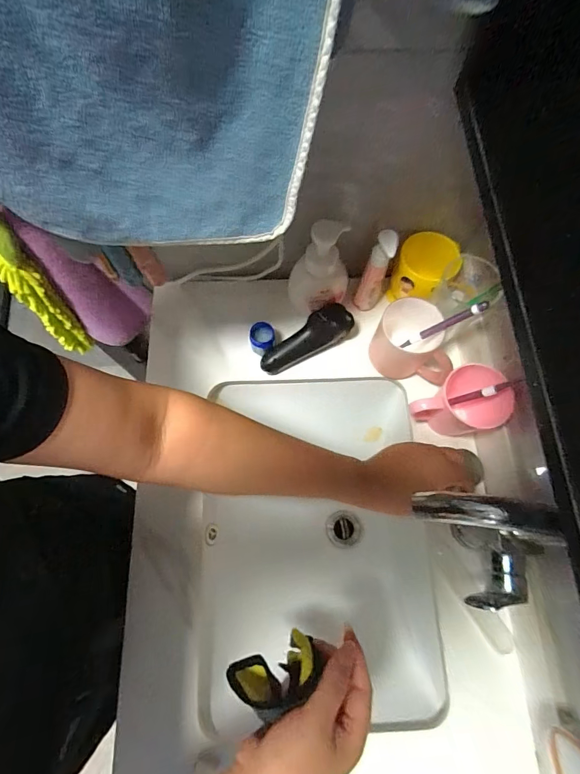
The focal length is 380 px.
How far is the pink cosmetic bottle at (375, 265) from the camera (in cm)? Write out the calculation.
Opposite edges: (393, 229), (362, 311)
True size ≈ 12.5 cm
Size in pixels = √((393 - 362)² + (311 - 229)²) = 88 px
Distance = focal length · true size / size in pixels = 380 · 12.5 / 88 = 54.0 cm
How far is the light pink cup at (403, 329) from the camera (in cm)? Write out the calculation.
Opposite edges: (408, 297), (408, 378)
True size ≈ 11.7 cm
Size in pixels = 378 - 297 = 81 px
Distance = focal length · true size / size in pixels = 380 · 11.7 / 81 = 54.9 cm
